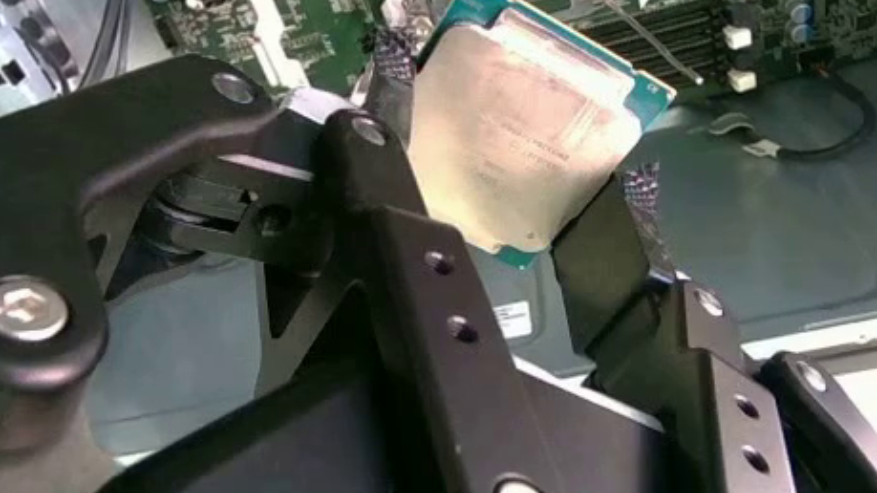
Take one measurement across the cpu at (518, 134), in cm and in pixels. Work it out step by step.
Physical size ~ 4.2 cm
Opposite edges: (417, 74), (601, 183)
Size in the image = sqrt((601 - 417)**2 + (183 - 74)**2) = 214 px
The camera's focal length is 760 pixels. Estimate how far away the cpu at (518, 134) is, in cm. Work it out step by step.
Depth = focal length * physical size / size in the image = 760 * 4.2 / 214 = 14.9 cm
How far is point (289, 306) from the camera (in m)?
0.107
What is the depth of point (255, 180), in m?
0.101
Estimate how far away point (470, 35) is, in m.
0.132
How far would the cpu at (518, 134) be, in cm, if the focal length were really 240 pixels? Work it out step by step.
Depth = focal length * physical size / size in the image = 240 * 4.2 / 214 = 4.7 cm
